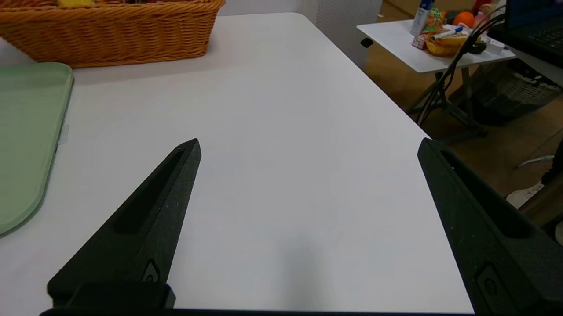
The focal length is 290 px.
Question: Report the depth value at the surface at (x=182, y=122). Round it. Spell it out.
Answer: thirty-three centimetres

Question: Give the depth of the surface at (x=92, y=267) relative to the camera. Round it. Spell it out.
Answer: seven centimetres

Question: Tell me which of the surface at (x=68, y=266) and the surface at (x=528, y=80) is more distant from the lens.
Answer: the surface at (x=528, y=80)

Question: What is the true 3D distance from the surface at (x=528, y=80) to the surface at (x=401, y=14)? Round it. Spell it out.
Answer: two hundred twenty-eight centimetres

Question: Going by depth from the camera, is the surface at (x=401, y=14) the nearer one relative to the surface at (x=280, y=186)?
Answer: no

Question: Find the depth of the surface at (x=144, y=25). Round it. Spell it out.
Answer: thirty-seven centimetres

